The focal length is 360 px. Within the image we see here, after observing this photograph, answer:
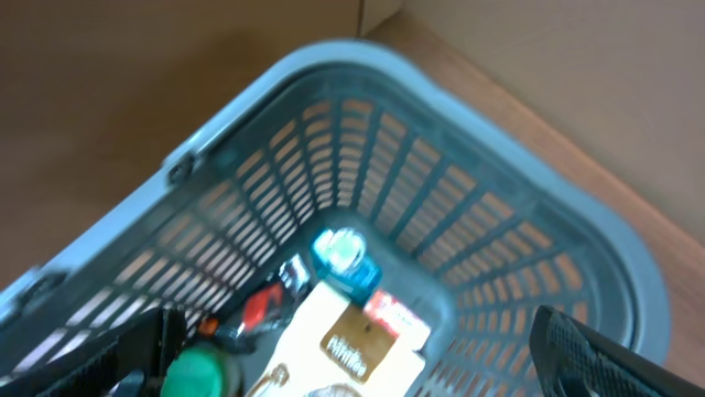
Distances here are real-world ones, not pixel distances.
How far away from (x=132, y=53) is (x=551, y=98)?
584 mm

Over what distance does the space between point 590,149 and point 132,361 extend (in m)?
0.674

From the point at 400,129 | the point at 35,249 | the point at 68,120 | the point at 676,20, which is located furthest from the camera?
the point at 35,249

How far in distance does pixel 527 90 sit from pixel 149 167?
594 mm

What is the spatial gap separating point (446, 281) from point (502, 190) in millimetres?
208

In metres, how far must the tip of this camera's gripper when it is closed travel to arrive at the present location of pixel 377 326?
0.339

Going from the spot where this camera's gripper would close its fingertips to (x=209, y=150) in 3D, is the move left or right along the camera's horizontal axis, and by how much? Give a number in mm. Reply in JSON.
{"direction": "left", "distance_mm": 96}

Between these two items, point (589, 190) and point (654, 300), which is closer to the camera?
point (654, 300)

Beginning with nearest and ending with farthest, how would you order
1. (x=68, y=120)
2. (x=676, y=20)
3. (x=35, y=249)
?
1. (x=68, y=120)
2. (x=676, y=20)
3. (x=35, y=249)

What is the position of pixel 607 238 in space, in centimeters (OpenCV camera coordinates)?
(16.2, 2.5, 22.6)

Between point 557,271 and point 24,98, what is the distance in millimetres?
462

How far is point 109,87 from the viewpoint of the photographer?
1.161 ft

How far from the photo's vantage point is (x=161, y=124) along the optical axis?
0.434 meters

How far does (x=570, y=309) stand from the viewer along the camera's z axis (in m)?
0.267

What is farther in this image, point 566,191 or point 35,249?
point 35,249

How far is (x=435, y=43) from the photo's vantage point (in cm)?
64.8

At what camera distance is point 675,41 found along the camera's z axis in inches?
16.05

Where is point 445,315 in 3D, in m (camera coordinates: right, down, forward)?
(0.115, 0.145, 0.444)

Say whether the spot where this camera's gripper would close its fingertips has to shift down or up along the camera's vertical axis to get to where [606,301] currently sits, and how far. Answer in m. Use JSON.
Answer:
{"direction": "down", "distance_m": 0.034}

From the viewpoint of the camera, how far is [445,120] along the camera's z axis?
0.248m

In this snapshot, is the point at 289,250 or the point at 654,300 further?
the point at 289,250

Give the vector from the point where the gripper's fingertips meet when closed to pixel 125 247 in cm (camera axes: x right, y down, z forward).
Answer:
(-13.8, -0.5, 12.0)

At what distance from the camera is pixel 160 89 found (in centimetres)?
40.0

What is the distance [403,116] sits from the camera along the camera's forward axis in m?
0.273

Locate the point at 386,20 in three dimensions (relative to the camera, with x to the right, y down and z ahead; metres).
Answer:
(0.061, -0.333, 0.663)

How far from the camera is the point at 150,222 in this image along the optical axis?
223 millimetres

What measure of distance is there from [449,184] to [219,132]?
7.28 inches
